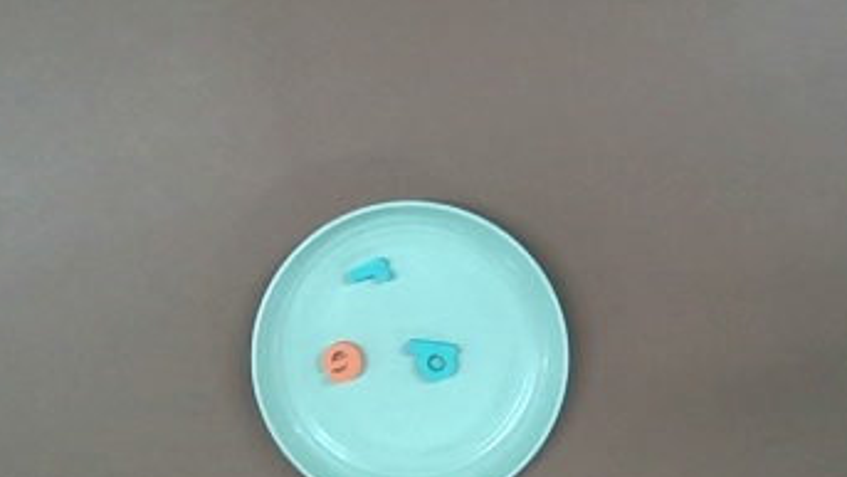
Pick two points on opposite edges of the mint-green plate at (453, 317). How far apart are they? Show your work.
True size ~ 19.8 cm
Edge pixels: (253, 358), (566, 358)
Size in pixels = 566 - 253 = 313 px
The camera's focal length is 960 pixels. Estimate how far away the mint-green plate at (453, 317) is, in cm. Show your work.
Distance from the camera = focal length * true size / size in pixels = 960 * 19.8 / 313 = 60.7 cm
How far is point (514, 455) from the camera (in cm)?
61.1
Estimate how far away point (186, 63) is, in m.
0.62
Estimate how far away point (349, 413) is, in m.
0.62
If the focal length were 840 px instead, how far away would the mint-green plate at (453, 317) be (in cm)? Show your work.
Distance from the camera = focal length * true size / size in pixels = 840 * 19.8 / 313 = 53.1 cm
